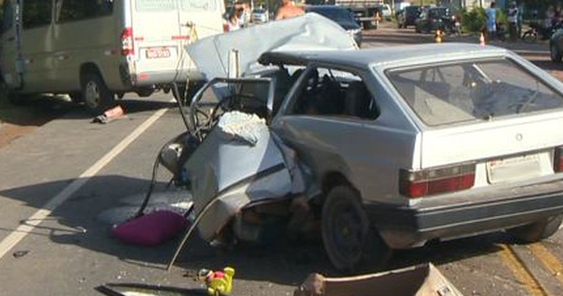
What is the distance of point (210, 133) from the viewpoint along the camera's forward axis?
21.2 ft

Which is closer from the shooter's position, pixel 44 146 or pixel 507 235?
pixel 507 235

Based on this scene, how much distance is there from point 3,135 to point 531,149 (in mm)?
10674

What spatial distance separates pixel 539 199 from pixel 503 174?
10.4 inches

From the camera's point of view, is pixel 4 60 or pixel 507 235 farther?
pixel 4 60

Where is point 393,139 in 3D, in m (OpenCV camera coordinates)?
(0.65, -0.05, 5.28)

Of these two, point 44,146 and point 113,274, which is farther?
point 44,146

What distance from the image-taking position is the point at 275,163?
6.02 m

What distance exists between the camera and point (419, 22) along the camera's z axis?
57.0 metres

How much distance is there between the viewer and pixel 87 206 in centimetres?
825

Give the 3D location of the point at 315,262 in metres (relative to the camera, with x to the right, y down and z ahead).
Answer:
(0.23, 0.77, 6.14)

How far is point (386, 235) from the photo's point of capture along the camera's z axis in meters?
5.41

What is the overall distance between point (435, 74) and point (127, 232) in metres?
2.55

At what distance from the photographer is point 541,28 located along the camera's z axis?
136 ft

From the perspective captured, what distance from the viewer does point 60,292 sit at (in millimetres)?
5802

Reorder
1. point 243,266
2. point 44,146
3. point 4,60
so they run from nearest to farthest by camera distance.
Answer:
point 243,266, point 44,146, point 4,60

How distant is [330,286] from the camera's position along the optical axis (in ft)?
16.2

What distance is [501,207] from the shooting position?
533 cm

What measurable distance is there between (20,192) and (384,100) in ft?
16.0

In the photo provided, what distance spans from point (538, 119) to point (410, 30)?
195 ft

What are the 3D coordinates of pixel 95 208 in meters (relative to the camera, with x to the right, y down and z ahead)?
(-1.63, 0.52, 8.16)

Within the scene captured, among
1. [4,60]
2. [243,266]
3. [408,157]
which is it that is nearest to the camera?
[408,157]

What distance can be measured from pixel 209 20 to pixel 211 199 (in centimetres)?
922
